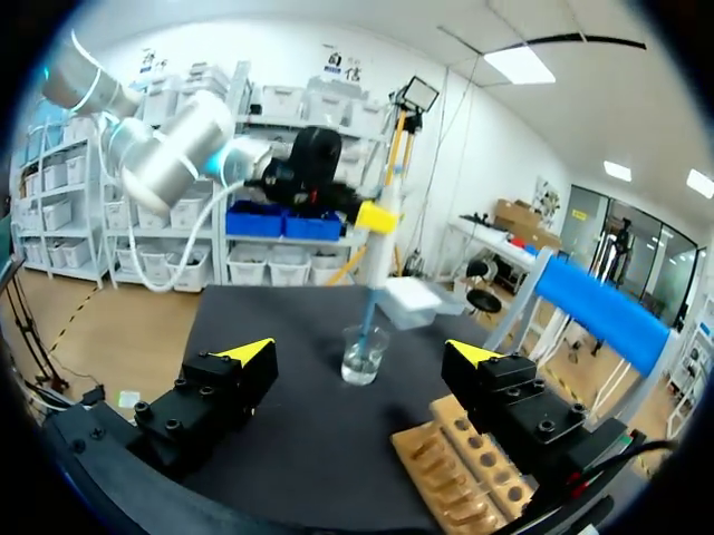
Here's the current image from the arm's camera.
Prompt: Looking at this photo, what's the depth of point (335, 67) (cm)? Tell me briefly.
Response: Point (335, 67) is at a depth of 166 cm.

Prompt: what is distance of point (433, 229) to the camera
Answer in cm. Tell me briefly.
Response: Point (433, 229) sits 275 cm from the camera.

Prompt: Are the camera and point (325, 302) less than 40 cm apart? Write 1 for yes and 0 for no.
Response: 0

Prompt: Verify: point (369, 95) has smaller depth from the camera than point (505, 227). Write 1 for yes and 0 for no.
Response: 1

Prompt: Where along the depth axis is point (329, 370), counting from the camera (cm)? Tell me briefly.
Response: The camera depth at point (329, 370) is 36 cm.

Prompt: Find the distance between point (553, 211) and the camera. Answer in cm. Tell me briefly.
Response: The distance from the camera to point (553, 211) is 366 cm.

